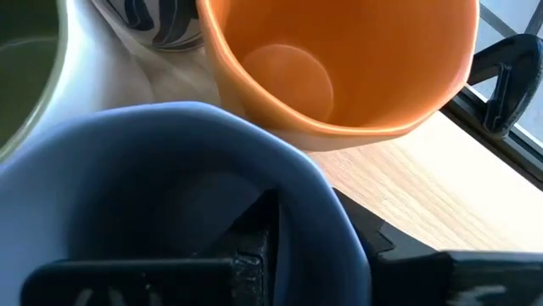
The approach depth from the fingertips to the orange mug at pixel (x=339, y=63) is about 0.07 m.
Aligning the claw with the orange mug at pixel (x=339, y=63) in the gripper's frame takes 0.03 m right and 0.05 m up.
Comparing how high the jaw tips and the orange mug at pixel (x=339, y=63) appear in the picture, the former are lower.
